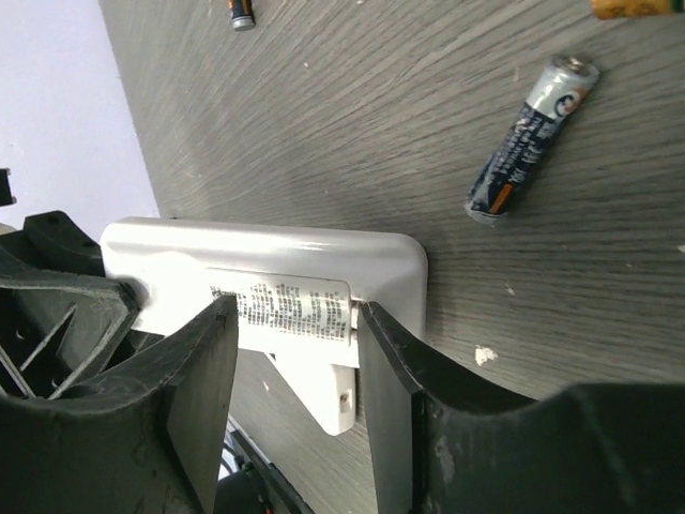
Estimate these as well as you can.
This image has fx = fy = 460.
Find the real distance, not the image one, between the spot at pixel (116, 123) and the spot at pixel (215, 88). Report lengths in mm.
About 484 mm
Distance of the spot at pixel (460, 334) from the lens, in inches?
About 6.1 in
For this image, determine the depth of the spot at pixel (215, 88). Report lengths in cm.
About 29.3 cm
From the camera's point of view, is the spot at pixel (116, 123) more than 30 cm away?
Yes
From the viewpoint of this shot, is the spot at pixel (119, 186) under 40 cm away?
No
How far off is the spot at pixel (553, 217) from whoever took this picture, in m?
About 0.114 m
